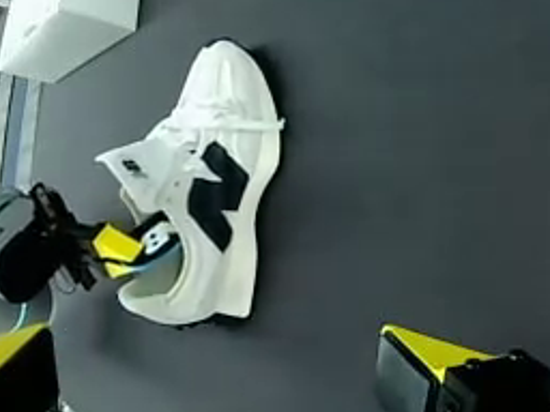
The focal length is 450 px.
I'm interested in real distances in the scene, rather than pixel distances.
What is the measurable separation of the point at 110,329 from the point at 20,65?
21.49 inches

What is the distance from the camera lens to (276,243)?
0.438m

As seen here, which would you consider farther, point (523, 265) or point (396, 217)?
point (396, 217)

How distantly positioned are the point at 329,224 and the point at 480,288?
0.147m

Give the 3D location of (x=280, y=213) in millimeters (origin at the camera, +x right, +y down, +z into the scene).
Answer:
(5, 7, 435)

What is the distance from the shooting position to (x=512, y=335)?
281mm

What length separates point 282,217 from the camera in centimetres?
43.3

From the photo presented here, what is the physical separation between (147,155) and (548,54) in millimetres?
344

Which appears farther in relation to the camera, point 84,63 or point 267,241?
point 84,63

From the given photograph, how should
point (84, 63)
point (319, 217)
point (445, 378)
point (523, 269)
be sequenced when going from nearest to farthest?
1. point (445, 378)
2. point (523, 269)
3. point (319, 217)
4. point (84, 63)

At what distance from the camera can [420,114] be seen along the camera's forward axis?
0.343m

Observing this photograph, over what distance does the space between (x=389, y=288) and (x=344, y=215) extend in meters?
0.075

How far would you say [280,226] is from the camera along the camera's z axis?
0.434 m

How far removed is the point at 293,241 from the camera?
42.3 centimetres

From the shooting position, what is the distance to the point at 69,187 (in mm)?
790

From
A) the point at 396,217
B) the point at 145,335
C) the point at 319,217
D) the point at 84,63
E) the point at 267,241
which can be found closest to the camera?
the point at 396,217

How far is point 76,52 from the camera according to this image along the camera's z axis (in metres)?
0.730

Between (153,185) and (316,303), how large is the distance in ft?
0.588

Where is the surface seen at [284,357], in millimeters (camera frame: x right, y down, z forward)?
(12, 146, 419)

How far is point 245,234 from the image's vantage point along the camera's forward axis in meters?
0.424

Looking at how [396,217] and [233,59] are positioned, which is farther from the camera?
[233,59]

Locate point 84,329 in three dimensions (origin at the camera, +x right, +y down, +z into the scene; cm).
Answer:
(-32.4, 22.2, 71.7)

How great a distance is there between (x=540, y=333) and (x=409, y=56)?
0.238 m
